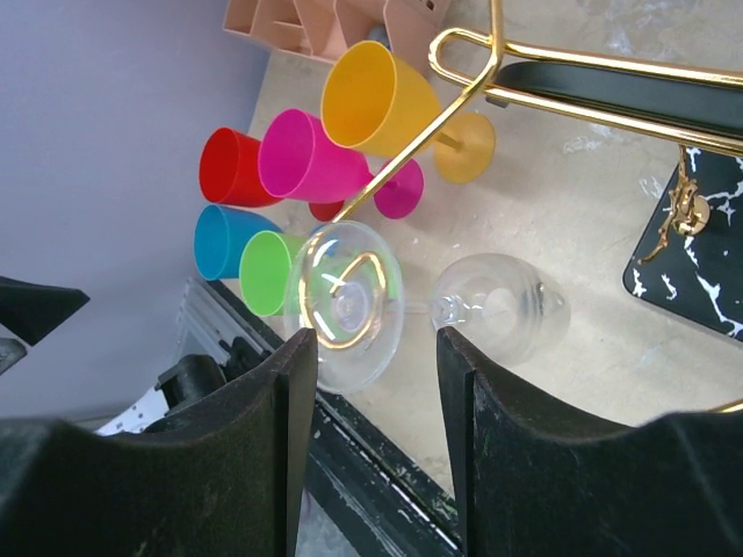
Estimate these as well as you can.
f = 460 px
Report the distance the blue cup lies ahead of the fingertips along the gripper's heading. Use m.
It's 0.303 m.
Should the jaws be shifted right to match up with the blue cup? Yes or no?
No
